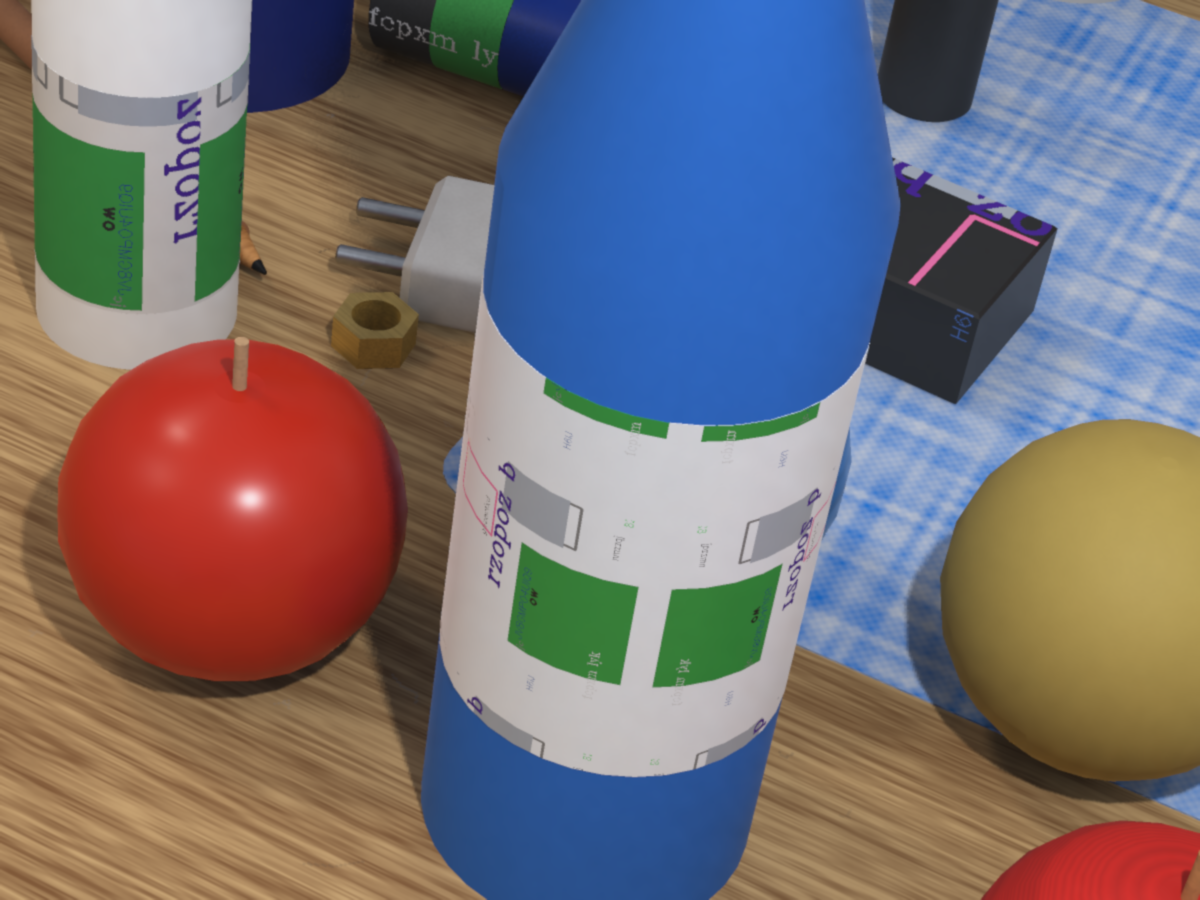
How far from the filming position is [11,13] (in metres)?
0.64

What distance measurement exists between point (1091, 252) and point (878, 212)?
26.7 centimetres

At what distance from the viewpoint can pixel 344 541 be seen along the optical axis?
0.46 metres

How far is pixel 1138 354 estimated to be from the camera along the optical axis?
60.3 cm

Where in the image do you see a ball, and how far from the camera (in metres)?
(1085, 600), 0.456 metres

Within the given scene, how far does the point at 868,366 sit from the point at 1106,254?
8.2cm

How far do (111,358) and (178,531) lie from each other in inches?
4.37

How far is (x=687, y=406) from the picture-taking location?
0.38 metres

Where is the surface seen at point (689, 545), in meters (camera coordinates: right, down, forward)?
(0.013, 0.014, 0.397)

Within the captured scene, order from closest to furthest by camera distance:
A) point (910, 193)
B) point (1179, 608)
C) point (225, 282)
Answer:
point (1179, 608)
point (225, 282)
point (910, 193)

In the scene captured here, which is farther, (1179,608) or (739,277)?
(1179,608)

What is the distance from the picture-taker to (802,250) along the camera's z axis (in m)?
0.37

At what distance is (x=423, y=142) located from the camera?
2.075 ft

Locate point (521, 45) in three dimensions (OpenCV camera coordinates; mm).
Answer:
(-19, -97, 631)

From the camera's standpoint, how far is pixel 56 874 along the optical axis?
1.475ft

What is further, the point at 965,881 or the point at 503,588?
the point at 965,881

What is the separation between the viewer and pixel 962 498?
55.6 centimetres
